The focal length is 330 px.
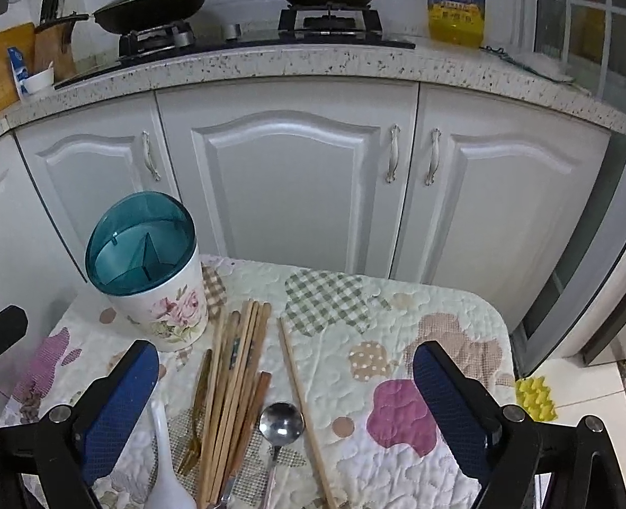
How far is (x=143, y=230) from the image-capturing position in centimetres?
33.4

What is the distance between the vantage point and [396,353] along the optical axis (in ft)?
1.110

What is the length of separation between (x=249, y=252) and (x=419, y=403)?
0.513 m

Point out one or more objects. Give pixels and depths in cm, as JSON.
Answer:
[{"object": "metal spoon", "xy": [278, 425], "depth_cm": 25.7}, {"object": "lidded pan", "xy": [151, 3], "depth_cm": 51.2}, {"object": "small counter", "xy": [437, 303], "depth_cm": 38.6}, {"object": "dark-gold utensil", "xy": [196, 414], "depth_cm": 28.0}, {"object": "white ceramic spoon", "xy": [167, 488], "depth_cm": 21.6}]

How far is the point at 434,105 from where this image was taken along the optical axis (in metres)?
0.459

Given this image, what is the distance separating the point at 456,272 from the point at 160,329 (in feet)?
2.073

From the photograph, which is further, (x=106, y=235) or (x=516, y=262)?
(x=516, y=262)

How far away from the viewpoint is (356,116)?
48.7 cm

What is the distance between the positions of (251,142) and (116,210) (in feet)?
0.951

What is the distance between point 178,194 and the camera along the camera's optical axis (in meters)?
0.619

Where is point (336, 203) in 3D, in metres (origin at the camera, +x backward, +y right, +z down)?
(-0.607, 0.044, -0.096)

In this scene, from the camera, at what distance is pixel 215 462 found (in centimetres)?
24.1

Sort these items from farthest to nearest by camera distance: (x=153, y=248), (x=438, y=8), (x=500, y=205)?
1. (x=438, y=8)
2. (x=500, y=205)
3. (x=153, y=248)

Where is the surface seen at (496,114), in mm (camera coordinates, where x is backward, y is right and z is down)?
(-449, 313, -231)

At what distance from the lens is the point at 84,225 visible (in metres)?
0.699

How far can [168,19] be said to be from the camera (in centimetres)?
58.0

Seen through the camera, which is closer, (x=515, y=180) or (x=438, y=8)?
(x=515, y=180)

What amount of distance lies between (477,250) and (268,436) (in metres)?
0.586
